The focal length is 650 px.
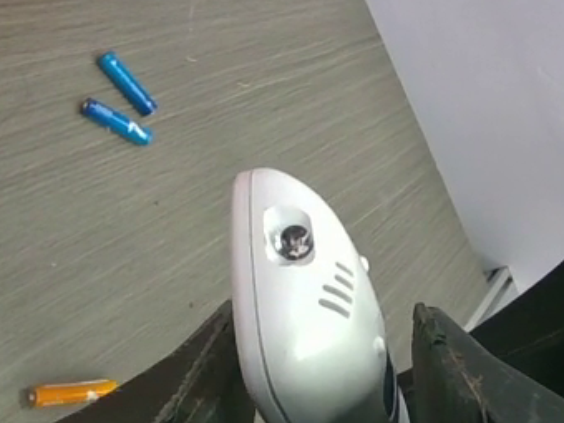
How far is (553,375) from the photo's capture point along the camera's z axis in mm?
177

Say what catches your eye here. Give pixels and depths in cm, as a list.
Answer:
- remote control (316, 349): 9.8 cm

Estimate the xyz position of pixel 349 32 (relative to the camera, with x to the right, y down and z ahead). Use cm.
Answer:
(6.5, -17.1, 62.8)

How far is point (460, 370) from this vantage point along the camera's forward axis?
9.7 cm

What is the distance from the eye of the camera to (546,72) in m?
0.626

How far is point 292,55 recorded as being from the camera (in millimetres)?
550

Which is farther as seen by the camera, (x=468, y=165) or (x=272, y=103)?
(x=468, y=165)

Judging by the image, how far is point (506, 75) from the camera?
2.129ft

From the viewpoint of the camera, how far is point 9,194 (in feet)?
1.112

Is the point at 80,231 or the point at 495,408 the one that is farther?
the point at 80,231

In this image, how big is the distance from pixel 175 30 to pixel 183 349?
0.374 metres

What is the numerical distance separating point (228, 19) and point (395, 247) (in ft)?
0.792

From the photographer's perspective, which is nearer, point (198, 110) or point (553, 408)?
point (553, 408)

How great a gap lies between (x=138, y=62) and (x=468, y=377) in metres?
0.370

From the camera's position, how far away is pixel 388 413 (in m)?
0.118

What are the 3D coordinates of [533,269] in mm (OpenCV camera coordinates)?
(283, 65, 706)

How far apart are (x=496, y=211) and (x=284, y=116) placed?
0.311m

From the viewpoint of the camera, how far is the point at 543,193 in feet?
2.196
